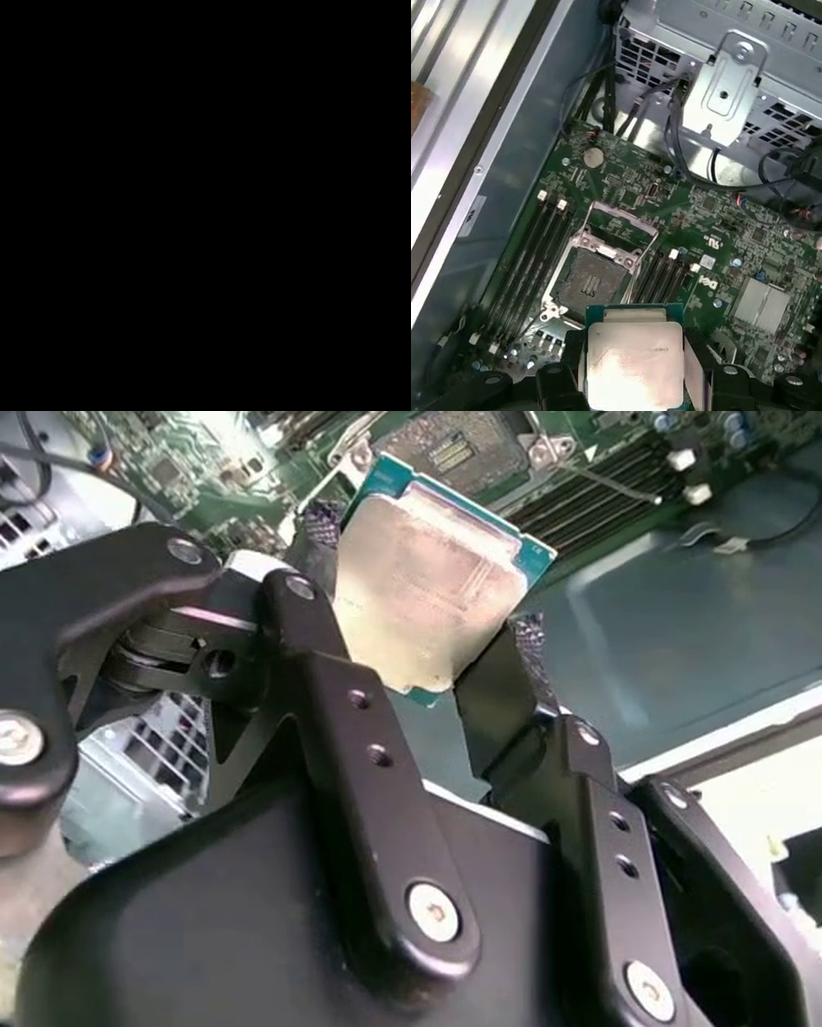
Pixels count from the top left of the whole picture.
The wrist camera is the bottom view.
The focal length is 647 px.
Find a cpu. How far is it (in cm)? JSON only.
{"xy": [436, 594], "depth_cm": 14.3}
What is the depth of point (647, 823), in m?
0.109
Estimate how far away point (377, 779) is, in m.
0.074
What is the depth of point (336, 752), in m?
0.075
